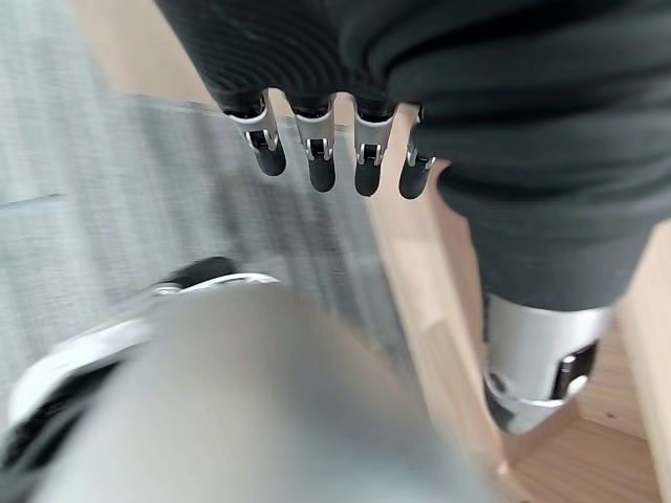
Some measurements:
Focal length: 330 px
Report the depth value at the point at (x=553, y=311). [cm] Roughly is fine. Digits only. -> 7
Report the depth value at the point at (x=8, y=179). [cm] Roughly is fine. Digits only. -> 51
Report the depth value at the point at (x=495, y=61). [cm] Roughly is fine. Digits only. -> 5
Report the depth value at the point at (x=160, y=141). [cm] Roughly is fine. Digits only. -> 58
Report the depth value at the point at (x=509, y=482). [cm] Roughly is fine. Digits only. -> 63
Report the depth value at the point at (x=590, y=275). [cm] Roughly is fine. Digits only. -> 6
